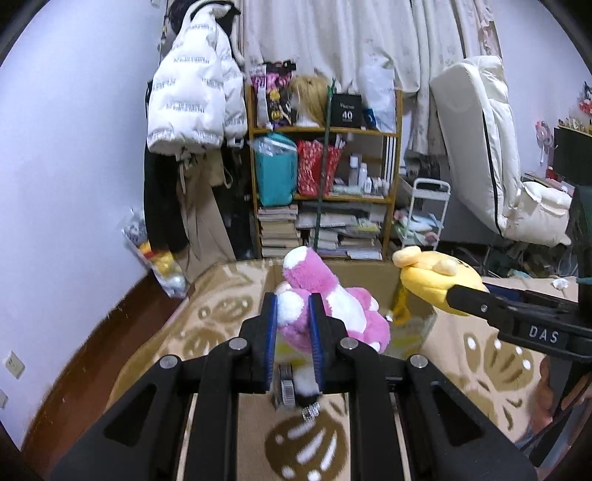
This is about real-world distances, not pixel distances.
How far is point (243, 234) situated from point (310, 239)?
0.356 m

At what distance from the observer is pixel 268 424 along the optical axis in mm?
233

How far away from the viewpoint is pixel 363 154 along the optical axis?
1.179 m

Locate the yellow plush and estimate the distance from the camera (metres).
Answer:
(436,281), 0.150 metres

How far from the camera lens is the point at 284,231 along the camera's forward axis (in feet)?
3.753

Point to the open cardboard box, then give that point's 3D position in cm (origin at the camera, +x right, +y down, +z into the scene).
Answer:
(355, 272), at (10.9, 5.5, 38.8)

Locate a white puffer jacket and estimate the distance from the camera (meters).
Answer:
[192, 93], 0.581 meters

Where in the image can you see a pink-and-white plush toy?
(325, 296)

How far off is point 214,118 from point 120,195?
60.9 centimetres

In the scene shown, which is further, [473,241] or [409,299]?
[473,241]

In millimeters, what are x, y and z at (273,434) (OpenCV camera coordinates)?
(-26, 256, 219)

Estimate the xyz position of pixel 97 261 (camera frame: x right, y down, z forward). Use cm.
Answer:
(-87.5, 9.3, 74.1)

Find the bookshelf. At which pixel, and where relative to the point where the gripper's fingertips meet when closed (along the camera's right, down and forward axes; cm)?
(357, 198), offset (31.1, -23.6, 91.8)

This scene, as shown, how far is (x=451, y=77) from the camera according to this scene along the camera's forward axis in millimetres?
585

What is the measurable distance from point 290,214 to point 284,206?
5.0 cm

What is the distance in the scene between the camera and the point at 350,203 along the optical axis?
1116mm

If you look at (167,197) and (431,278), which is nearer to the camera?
(431,278)

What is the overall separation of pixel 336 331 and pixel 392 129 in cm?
106.4

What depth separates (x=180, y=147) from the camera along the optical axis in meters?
0.697

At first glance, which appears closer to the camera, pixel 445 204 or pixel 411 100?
pixel 445 204

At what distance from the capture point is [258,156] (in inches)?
37.43

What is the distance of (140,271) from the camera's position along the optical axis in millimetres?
1040
